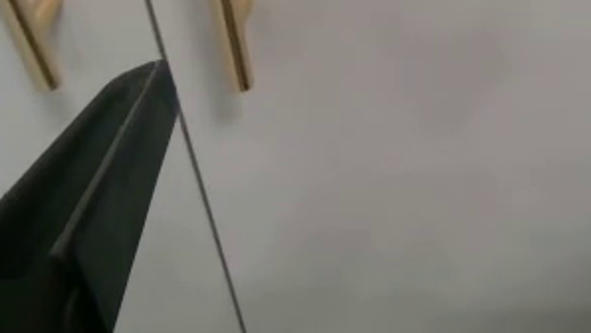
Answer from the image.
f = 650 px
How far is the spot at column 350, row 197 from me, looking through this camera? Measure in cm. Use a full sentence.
In camera coordinates, the spot at column 350, row 197 has a depth of 33.7 cm.
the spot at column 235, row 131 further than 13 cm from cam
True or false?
true
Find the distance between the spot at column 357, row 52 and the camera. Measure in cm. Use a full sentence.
The camera's distance to the spot at column 357, row 52 comes out to 26.4 cm.
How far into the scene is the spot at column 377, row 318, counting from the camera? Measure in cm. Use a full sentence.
The photo places the spot at column 377, row 318 at a depth of 42.9 cm.
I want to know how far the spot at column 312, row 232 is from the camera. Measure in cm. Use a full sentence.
From where the picture was taken, the spot at column 312, row 232 is about 36.3 cm away.
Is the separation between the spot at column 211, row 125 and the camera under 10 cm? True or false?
false
